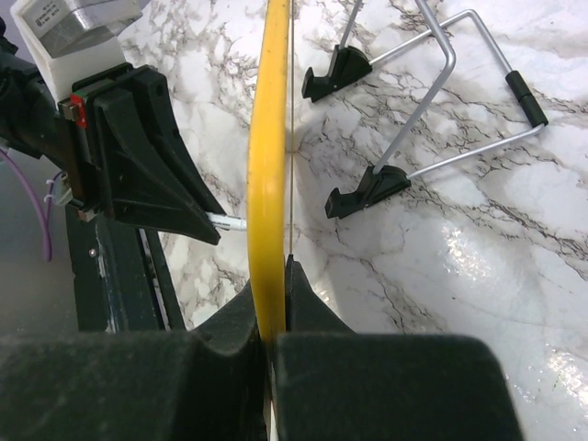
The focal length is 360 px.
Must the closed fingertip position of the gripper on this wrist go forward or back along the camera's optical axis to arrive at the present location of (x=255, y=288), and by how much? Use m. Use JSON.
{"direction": "back", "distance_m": 0.073}

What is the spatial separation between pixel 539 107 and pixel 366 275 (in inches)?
7.20

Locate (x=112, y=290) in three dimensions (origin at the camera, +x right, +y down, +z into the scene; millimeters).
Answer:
(-231, 86, 450)

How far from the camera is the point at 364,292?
0.30 meters

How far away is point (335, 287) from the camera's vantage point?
0.31 meters

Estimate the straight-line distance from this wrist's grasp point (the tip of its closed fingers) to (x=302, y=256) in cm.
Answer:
18.8

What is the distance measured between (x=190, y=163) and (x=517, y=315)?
25.3 centimetres

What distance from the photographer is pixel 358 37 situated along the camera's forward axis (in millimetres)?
391

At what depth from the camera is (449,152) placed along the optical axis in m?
0.30

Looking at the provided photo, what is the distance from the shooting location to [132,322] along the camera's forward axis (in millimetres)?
414

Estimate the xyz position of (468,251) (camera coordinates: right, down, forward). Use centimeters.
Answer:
(12.8, 2.2, 26.9)

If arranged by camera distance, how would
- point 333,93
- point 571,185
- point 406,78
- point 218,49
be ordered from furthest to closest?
point 218,49 → point 333,93 → point 406,78 → point 571,185

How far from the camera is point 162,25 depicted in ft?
2.04

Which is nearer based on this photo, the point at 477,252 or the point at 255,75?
the point at 477,252

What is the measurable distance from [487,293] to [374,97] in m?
0.21

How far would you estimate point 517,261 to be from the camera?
25.1 centimetres

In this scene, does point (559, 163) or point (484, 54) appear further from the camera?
point (484, 54)

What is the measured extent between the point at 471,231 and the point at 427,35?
0.20 metres

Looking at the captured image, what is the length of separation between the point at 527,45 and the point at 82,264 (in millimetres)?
573

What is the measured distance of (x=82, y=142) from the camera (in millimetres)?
225

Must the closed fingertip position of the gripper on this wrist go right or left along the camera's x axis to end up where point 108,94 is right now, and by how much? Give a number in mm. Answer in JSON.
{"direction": "left", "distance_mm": 105}

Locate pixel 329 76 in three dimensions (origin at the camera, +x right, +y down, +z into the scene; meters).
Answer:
(0.033, -0.149, 0.367)

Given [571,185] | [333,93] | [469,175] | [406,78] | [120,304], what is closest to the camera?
[571,185]

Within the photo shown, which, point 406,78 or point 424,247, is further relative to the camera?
point 406,78

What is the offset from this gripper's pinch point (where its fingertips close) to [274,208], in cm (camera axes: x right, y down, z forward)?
(0.2, -2.2, -8.2)

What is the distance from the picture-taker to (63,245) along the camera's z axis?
54.2 cm

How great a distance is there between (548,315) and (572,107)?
15.5cm
